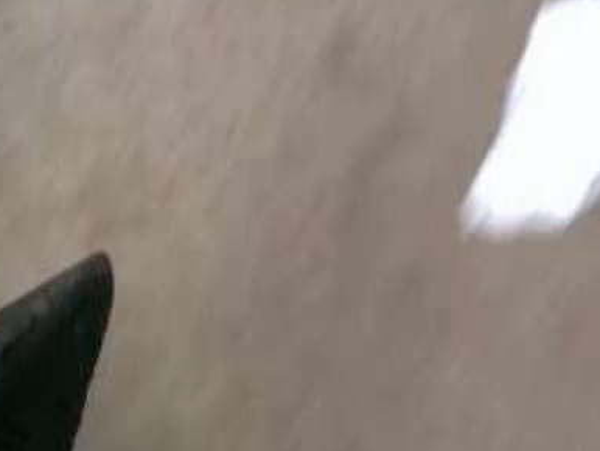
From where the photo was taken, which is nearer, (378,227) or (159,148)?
(378,227)

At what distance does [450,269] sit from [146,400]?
0.173 metres

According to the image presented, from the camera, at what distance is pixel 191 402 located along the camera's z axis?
15.43 inches

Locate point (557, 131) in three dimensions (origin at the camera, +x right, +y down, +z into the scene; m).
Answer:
(0.111, -0.030, 0.316)

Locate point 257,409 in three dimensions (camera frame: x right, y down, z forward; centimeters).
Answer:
(-1.9, 6.7, 37.0)

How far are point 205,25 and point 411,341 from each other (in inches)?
7.50

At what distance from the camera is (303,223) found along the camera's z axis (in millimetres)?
378

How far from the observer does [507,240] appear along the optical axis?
32.1 centimetres

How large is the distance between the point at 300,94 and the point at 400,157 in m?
0.066

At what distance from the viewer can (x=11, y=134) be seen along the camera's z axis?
0.507m

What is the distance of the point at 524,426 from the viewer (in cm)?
30.2

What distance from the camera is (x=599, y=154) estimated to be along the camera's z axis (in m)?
0.301

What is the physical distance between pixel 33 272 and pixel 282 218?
18.0 centimetres

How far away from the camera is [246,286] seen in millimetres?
388

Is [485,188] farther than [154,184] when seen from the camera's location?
No

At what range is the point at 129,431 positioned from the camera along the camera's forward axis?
16.11 inches

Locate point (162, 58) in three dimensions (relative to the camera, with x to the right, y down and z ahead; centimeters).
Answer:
(-7.7, -7.2, 45.2)

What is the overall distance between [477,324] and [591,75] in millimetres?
92

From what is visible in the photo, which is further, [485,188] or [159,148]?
[159,148]

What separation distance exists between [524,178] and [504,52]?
0.156 feet

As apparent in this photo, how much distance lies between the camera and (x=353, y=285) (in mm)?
357
